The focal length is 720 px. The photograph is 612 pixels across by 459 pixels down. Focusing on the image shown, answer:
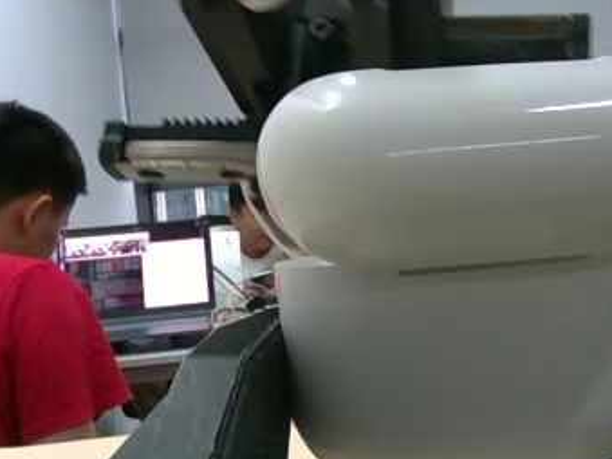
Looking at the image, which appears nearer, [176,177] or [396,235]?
[396,235]

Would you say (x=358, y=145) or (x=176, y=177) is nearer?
(x=358, y=145)

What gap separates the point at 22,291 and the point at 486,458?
943mm

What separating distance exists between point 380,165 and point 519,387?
32 millimetres

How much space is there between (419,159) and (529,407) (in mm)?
34

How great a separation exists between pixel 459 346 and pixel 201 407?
0.031 m

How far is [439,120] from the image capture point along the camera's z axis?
0.075m

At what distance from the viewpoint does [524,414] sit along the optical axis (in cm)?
8.2

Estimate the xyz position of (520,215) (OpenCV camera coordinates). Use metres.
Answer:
(0.023, -0.002, 0.074)

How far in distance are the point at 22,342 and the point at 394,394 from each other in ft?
3.051

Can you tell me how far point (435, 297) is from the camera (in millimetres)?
82

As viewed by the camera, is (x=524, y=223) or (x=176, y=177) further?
(x=176, y=177)

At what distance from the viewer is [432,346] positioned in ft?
0.272

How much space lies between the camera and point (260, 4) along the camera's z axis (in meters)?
0.124

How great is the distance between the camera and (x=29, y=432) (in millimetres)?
918

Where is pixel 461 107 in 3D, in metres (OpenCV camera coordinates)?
(0.017, -0.013, 0.075)

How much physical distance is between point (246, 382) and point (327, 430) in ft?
0.056

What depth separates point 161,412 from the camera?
71 mm

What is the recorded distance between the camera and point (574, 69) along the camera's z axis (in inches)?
3.03

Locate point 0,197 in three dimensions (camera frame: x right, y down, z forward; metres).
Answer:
(-0.405, -0.041, 1.012)

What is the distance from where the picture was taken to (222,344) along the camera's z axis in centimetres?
8.5
